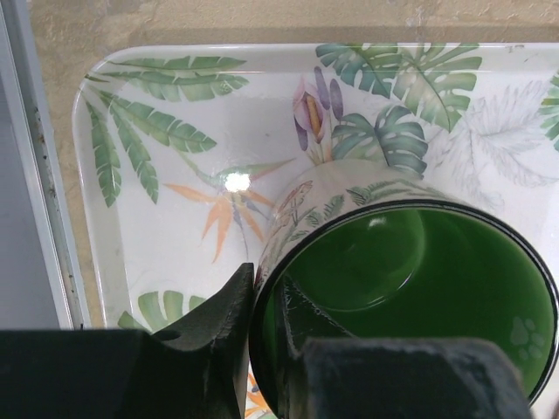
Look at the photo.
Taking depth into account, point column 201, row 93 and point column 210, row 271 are 0.111 metres apart.
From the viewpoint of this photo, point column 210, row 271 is 0.223 metres away.
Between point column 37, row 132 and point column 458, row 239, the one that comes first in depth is point column 458, row 239.
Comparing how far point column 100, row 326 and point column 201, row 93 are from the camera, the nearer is point column 201, row 93.
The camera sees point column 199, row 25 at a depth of 0.188 metres.
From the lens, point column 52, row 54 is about 0.194 metres away.
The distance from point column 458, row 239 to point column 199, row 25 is 0.176 metres.
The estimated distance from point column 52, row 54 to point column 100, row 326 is 0.179 metres.
